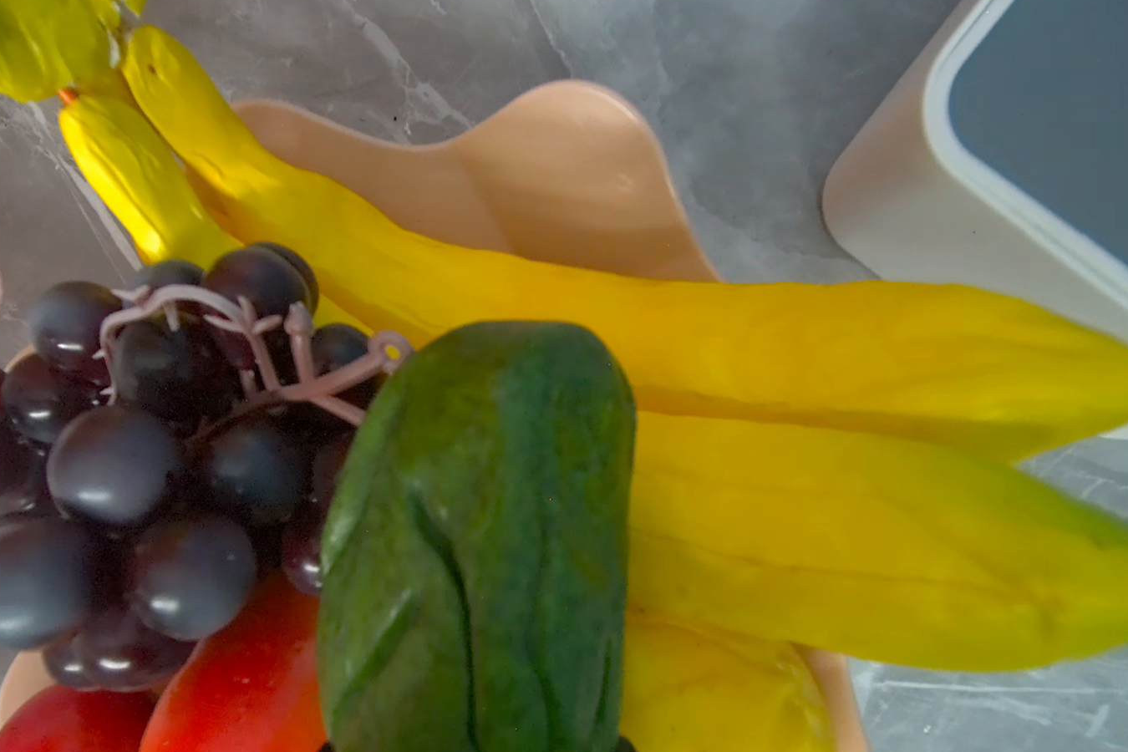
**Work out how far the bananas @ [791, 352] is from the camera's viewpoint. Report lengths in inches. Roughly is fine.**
Approximately 4 inches.

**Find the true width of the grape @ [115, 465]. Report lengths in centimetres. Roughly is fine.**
It's about 2 centimetres across.

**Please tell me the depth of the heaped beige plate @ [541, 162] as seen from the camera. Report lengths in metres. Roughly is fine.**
Somewhere near 0.15 metres.

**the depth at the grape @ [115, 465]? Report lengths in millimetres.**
The camera is 84 millimetres from the grape @ [115, 465].

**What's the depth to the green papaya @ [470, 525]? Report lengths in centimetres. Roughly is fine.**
Close to 7 centimetres.

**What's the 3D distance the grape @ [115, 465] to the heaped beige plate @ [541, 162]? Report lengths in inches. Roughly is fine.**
It comes to 5 inches.

